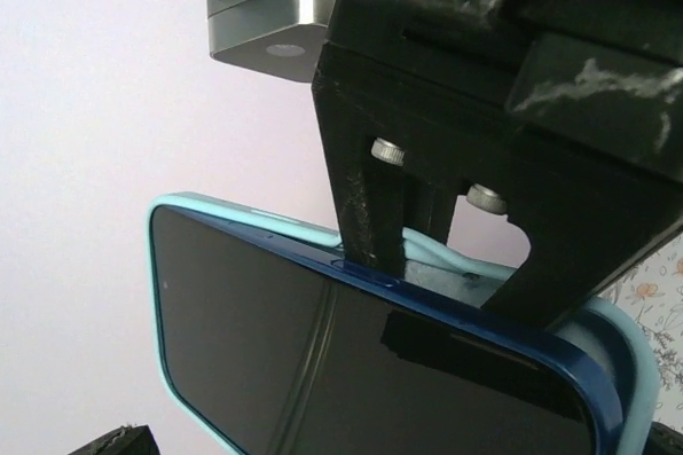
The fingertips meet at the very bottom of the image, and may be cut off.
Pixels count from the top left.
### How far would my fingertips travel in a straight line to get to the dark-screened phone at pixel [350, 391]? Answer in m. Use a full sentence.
Right now, the dark-screened phone at pixel [350, 391] is 0.017 m from the gripper tips.

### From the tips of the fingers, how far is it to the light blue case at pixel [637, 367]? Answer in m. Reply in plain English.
Distance from the fingertips to the light blue case at pixel [637, 367]: 0.047 m.

